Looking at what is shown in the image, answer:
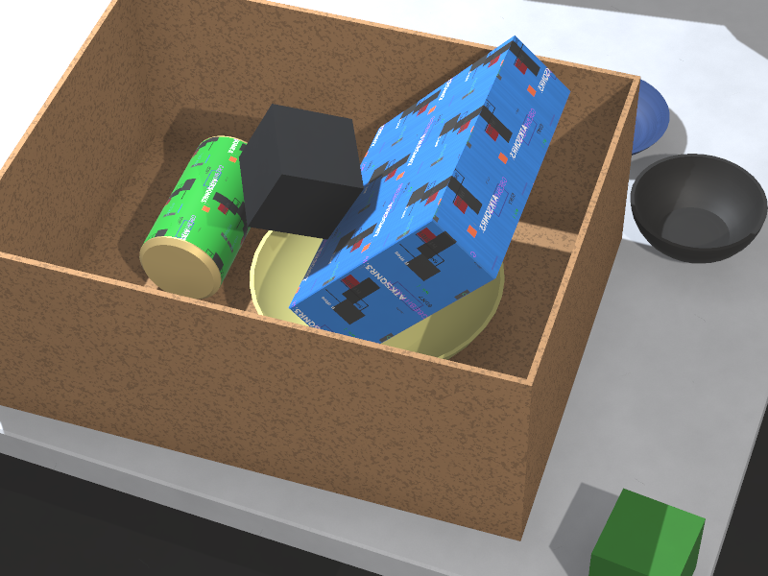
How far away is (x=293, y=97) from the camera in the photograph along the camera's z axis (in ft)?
4.833

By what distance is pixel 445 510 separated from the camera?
128.9 cm

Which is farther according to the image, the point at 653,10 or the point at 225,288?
the point at 653,10

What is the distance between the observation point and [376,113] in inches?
57.35

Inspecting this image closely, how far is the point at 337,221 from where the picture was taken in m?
1.318

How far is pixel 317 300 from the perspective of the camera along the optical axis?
1.278 meters

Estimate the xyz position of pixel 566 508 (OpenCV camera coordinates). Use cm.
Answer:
(12.7, 15.3, 130.5)

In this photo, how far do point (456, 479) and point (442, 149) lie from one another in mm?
224

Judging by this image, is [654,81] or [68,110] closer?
[68,110]

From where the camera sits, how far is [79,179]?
142.2cm

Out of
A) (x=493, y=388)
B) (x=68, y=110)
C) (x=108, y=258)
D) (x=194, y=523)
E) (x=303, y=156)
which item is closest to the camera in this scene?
(x=493, y=388)

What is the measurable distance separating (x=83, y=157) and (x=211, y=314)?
26.5 centimetres

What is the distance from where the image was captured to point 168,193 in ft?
4.963

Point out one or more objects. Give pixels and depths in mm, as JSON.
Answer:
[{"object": "box", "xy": [436, 199], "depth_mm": 1215}, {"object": "cube", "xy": [300, 172], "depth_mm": 1273}]

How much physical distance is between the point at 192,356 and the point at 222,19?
1.021ft

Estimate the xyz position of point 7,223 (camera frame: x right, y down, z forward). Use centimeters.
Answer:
(-26.4, -4.5, 131.5)

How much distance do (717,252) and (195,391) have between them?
415 mm

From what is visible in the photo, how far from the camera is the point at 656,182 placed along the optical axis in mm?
1483
